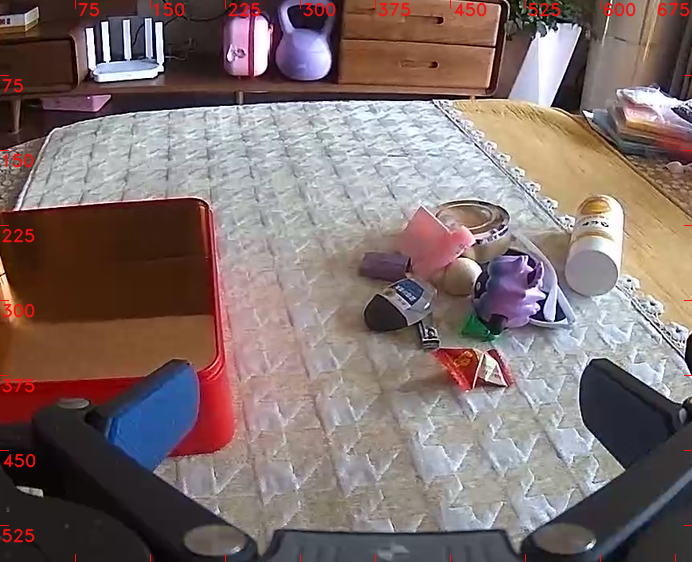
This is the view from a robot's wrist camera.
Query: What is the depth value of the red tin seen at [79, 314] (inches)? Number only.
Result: 16.1
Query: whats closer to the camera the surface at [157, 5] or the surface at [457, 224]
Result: surface at [457, 224]
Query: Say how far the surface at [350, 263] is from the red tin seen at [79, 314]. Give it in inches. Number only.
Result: 8.6
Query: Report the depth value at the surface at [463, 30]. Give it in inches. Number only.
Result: 67.5
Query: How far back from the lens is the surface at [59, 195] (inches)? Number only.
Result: 21.4
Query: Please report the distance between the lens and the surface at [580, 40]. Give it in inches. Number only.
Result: 73.3
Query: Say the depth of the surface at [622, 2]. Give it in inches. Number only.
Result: 66.2
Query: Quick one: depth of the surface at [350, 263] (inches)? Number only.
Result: 19.1
